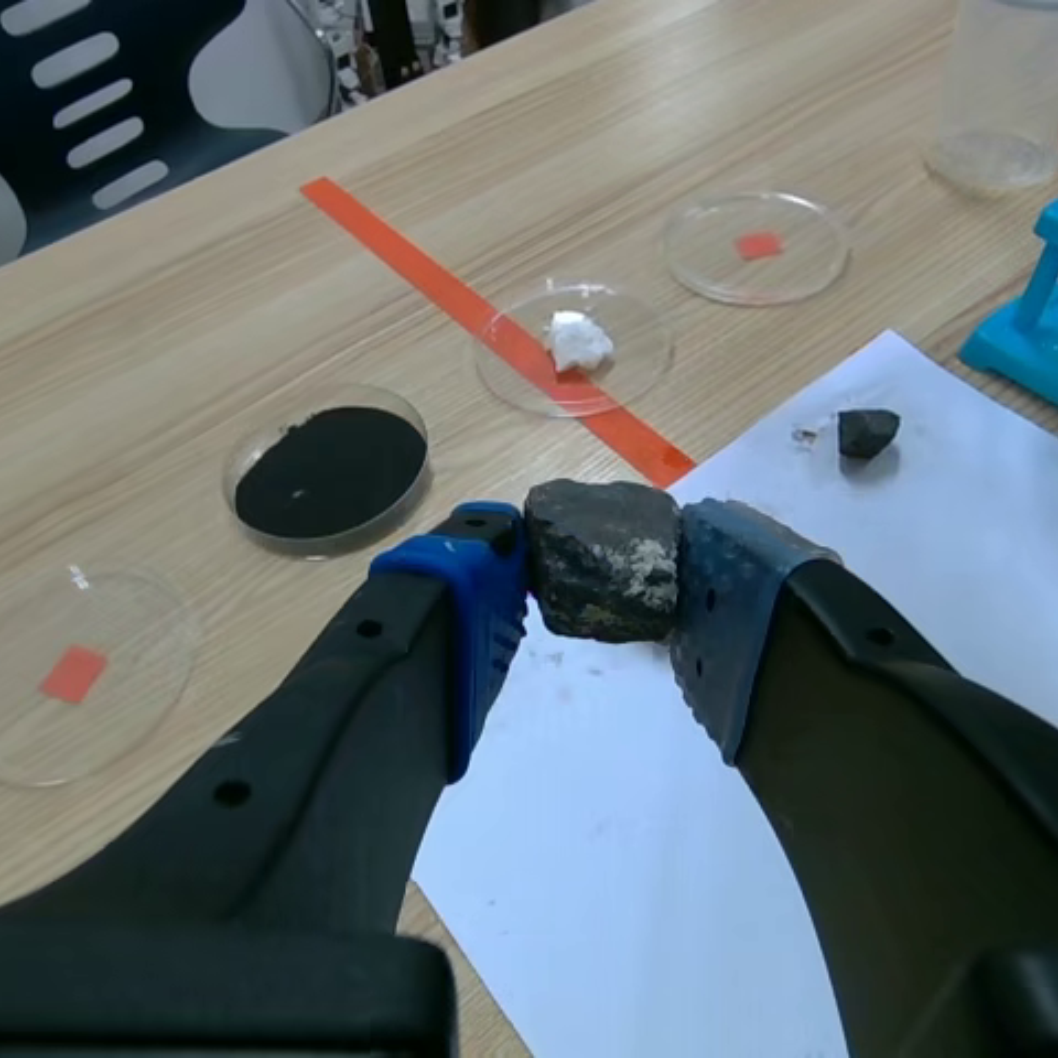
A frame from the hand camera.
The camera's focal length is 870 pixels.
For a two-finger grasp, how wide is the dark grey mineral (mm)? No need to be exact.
To fit around the dark grey mineral, the fingers should spread 25 mm.

